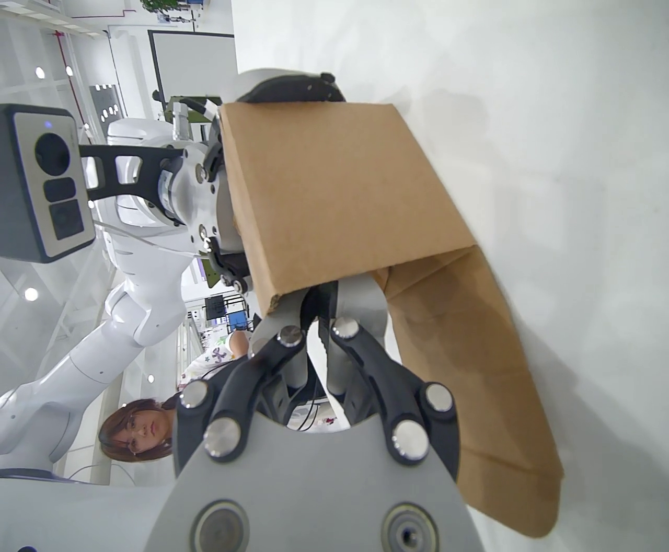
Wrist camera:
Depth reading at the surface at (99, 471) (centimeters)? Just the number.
268.3
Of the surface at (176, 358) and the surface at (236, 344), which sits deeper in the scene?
surface at (176, 358)
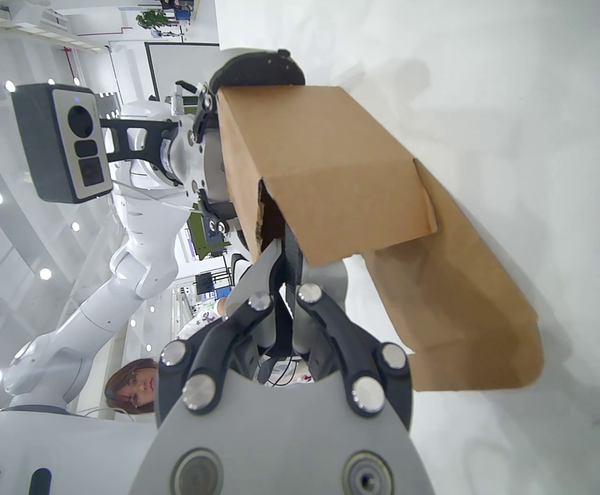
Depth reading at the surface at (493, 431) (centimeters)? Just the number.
9.5
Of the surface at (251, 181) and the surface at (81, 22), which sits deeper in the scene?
surface at (81, 22)
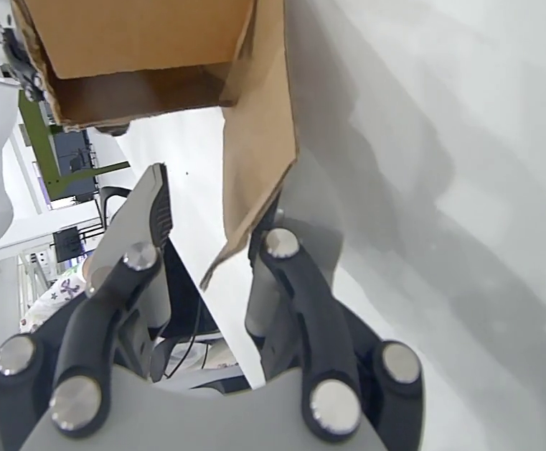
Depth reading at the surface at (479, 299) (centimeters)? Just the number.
10.3
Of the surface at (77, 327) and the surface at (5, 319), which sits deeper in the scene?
surface at (5, 319)
